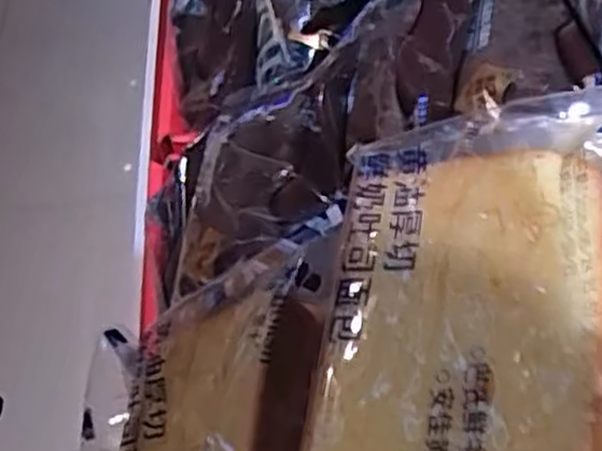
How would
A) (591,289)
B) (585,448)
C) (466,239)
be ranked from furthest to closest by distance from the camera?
(466,239) > (591,289) > (585,448)

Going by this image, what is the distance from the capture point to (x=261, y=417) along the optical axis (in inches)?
9.23

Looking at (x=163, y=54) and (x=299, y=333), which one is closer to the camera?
(x=299, y=333)

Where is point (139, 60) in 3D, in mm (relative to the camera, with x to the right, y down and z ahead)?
(-563, -575, 2823)

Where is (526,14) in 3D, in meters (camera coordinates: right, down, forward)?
(0.098, -0.092, 0.337)

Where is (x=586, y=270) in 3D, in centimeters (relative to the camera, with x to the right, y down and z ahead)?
(7.3, 1.1, 19.3)

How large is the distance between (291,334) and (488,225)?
77 mm

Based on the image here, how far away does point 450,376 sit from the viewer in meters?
0.194

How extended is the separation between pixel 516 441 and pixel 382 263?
0.069 meters

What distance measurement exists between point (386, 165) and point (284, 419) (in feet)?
0.282

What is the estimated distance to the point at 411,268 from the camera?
22.1cm

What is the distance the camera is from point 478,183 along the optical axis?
228mm

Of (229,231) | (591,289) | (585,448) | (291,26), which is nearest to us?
(585,448)

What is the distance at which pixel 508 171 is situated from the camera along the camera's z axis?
225 millimetres

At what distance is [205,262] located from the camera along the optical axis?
0.327m

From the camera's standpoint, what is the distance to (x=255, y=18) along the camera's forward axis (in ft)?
1.529

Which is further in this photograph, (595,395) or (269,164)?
(269,164)

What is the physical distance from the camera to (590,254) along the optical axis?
19.5cm

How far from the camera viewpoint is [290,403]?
0.243 metres

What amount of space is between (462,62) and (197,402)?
0.578ft

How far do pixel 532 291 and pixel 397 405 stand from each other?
46 mm

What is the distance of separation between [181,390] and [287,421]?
5.2 centimetres
